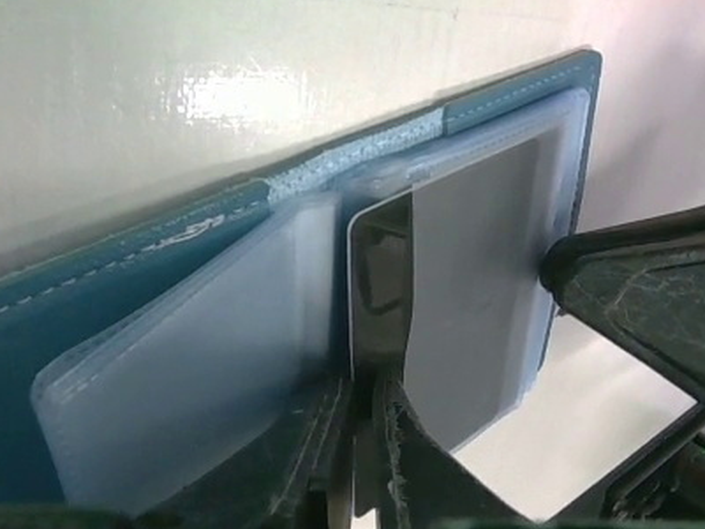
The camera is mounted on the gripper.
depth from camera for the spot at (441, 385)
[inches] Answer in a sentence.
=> The spot at (441, 385) is at a depth of 6.5 inches.
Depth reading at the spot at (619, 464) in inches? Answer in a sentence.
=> Looking through the camera, the spot at (619, 464) is about 14.2 inches away.
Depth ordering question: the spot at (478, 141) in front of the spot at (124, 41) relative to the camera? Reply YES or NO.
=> NO
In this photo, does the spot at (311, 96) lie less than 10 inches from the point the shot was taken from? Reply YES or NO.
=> YES
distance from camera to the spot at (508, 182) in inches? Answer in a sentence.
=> The spot at (508, 182) appears at a camera distance of 5.9 inches.
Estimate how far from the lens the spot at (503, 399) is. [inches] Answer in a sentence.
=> Along the camera's viewing axis, the spot at (503, 399) is 7.7 inches out.
